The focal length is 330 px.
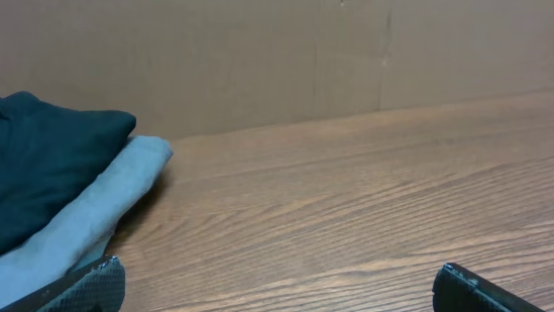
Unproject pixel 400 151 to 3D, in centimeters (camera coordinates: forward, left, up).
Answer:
(52.2, -19.7, 0.6)

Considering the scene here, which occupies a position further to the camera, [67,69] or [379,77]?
[379,77]

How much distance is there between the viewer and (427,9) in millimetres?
605

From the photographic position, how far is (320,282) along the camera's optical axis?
305 mm

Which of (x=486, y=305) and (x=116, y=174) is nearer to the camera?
(x=486, y=305)

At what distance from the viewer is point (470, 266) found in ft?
1.03

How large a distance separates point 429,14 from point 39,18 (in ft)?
2.12

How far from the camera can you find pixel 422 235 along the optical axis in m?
0.35

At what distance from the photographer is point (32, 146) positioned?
1.127 feet

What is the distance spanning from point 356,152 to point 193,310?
34.3cm

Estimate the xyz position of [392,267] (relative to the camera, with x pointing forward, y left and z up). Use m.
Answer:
(0.316, -0.112, -0.108)

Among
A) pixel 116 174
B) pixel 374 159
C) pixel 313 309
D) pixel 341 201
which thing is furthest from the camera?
pixel 374 159

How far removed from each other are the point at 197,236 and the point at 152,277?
64 millimetres

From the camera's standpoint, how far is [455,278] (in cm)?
8.4

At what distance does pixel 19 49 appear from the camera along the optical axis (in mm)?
481

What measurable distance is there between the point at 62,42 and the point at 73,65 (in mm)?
34

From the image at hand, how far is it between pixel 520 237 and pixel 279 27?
0.45m

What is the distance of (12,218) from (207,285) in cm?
17.8

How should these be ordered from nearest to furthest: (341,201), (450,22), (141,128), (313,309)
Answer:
1. (313,309)
2. (341,201)
3. (141,128)
4. (450,22)

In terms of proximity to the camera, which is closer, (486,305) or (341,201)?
(486,305)

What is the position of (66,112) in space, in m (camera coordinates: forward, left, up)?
(0.414, 0.266, 0.055)

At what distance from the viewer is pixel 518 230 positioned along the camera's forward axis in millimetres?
352

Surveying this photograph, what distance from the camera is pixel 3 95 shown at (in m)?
0.50
